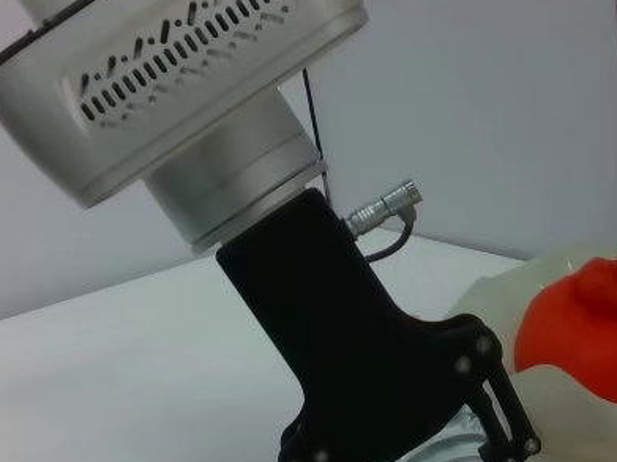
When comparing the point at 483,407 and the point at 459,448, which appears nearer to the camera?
the point at 483,407

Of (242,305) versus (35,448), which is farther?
(242,305)

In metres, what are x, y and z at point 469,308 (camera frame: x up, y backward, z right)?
(-0.041, -0.499, 0.085)

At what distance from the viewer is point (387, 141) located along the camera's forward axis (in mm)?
860

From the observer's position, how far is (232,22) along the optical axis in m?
0.250

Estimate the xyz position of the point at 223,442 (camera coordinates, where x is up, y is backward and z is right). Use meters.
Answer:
(-0.116, -0.521, -0.047)

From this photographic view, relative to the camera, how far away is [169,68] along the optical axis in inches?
9.88

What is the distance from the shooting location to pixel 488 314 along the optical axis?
0.503m

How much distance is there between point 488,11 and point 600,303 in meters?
0.311

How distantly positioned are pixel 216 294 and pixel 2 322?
0.627ft

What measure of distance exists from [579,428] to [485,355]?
0.119 m

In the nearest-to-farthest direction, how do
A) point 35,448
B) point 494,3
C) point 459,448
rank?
point 459,448 → point 35,448 → point 494,3

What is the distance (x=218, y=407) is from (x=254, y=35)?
356 mm

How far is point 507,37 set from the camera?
0.686 m

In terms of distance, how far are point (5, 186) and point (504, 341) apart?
20.50 inches

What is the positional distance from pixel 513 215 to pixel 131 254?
0.369 metres

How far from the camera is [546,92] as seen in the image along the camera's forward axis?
66.5cm

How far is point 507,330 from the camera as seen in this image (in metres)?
0.500

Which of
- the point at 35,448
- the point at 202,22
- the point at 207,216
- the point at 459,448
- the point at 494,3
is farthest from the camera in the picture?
the point at 494,3

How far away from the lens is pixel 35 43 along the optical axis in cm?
25.2

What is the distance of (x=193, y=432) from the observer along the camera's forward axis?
0.540 meters

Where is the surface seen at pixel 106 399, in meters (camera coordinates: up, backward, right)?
(-0.108, -0.613, -0.129)

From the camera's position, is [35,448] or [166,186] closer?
[166,186]
